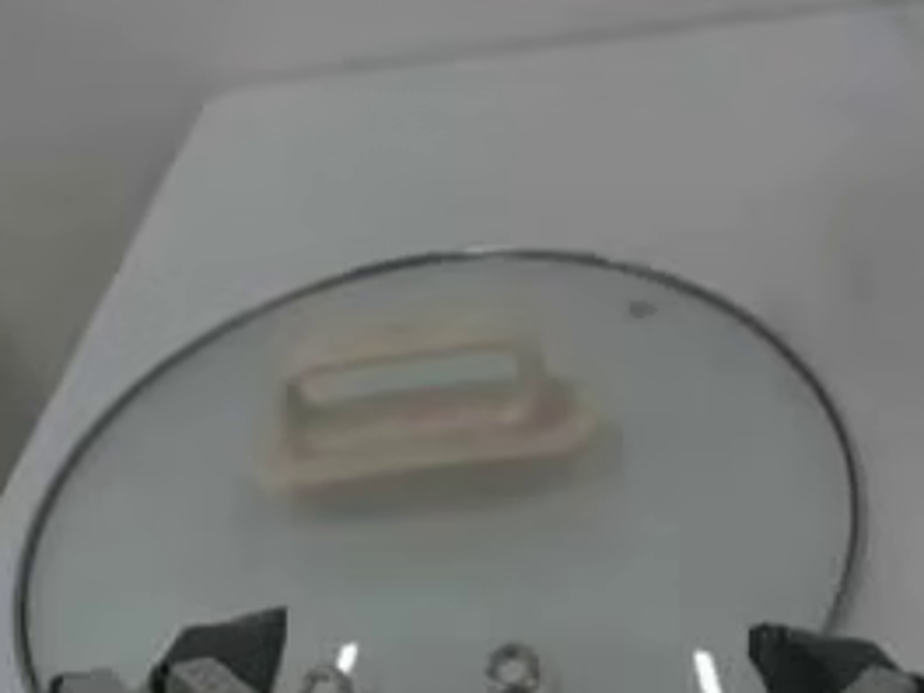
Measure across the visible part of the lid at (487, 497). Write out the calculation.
Real size ≈ 28.2 cm
Edge pixels: (47, 497), (859, 497)
Apparent size = 859 - 47 = 812 px
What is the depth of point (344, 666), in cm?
33.9
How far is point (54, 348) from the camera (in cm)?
82.0
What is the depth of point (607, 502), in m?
0.379
